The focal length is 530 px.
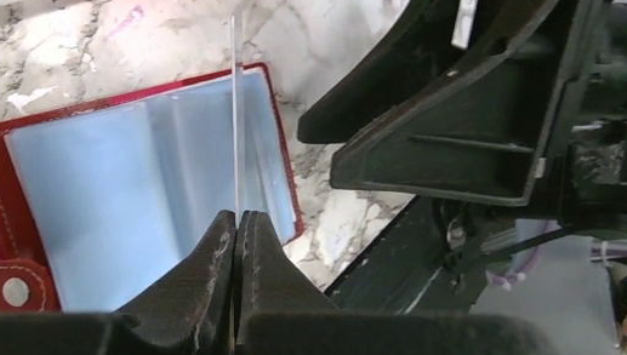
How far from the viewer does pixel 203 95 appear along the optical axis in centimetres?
25.3

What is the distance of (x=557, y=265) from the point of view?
2.173ft

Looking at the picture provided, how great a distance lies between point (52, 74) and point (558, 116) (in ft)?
0.67

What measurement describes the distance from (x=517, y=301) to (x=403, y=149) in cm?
41.6

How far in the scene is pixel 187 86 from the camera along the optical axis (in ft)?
0.82

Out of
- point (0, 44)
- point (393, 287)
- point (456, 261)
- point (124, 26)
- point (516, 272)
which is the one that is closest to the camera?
point (0, 44)

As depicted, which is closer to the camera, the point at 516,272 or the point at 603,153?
the point at 603,153

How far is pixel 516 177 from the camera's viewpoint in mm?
222

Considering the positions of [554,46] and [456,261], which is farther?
[456,261]

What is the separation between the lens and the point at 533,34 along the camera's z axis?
201mm

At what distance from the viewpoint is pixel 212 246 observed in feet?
0.37

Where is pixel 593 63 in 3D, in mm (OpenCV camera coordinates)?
(117, -48, 227)

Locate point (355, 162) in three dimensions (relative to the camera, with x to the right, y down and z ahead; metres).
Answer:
(0.016, -0.006, 0.211)

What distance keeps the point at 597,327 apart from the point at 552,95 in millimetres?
708

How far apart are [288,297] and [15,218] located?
0.15 metres

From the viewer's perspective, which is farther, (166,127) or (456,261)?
(456,261)

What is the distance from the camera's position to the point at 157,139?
0.764 feet

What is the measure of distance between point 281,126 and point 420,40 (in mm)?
91

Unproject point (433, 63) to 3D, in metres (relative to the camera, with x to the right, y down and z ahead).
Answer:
(0.059, -0.057, 0.263)

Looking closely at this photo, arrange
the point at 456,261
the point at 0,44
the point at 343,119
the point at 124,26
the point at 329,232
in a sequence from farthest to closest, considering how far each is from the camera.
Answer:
the point at 456,261, the point at 329,232, the point at 343,119, the point at 124,26, the point at 0,44

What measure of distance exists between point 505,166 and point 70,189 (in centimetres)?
17.7

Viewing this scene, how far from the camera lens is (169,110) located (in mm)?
238

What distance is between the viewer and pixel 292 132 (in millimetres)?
315
